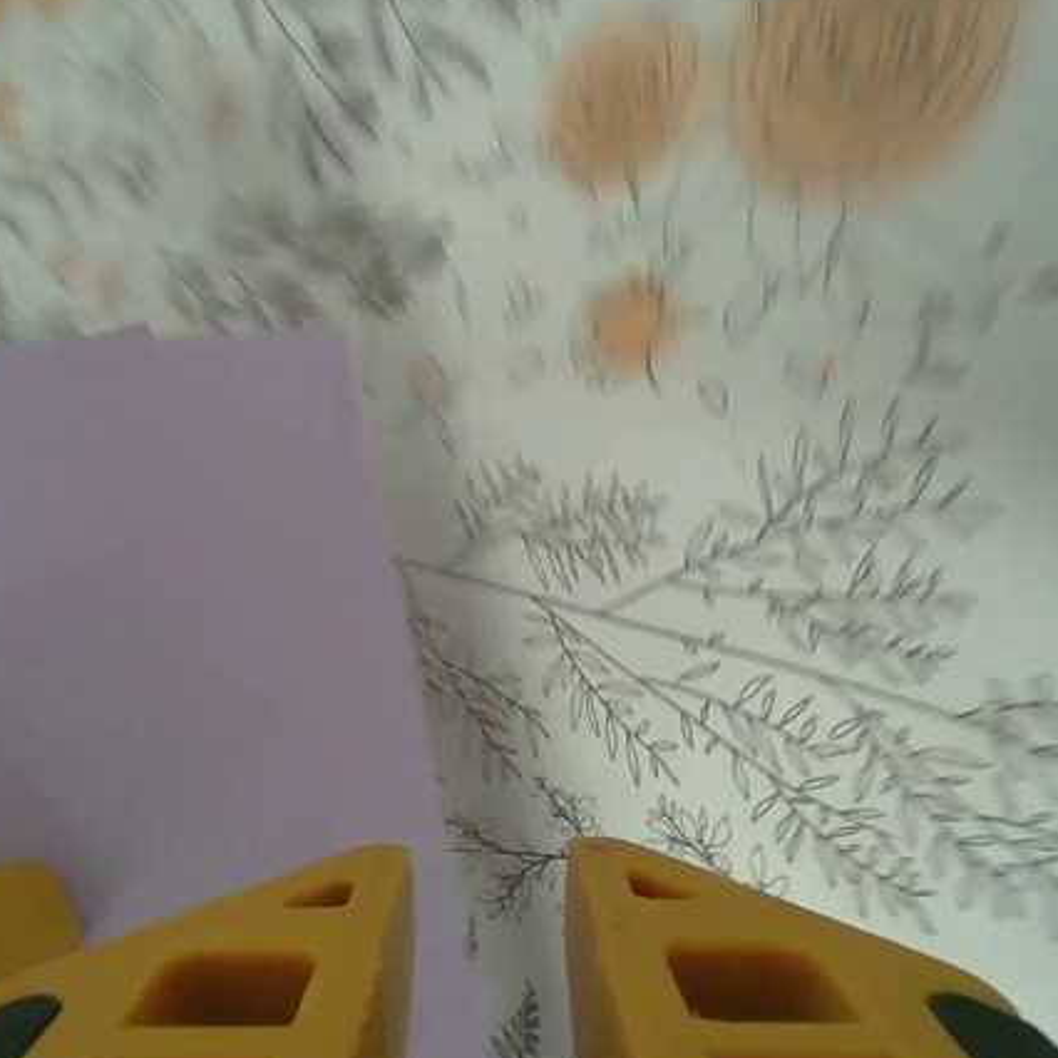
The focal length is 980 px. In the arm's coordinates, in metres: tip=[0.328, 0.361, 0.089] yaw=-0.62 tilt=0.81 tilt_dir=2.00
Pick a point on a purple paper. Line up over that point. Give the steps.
Purple paper: pixel (70, 607)
Where the gripper would land: (833, 721)
Offset right in the picture ~ -0.087 m
Offset up in the picture ~ 0.019 m
Picture right, in the arm's axes = (cos(yaw), sin(yaw)) = (cos(-0.62), sin(-0.62)) = (0.814, -0.581)
Picture up, in the arm's axes = (-sin(yaw), cos(yaw)) = (0.581, 0.814)
Move = offset right * picture right + offset up * picture up = -0.087 * (0.814, -0.581) + 0.019 * (0.581, 0.814) = (-0.060, 0.066) m
Goal = tip + move = (0.328, 0.361) + (-0.060, 0.066) = (0.268, 0.427) m
Distance to move = sqrt((-0.060)**2 + 0.066**2) = 0.089 m
Lined up to begin with (within 0.02 m)? 0.089 >= 0.02, so no
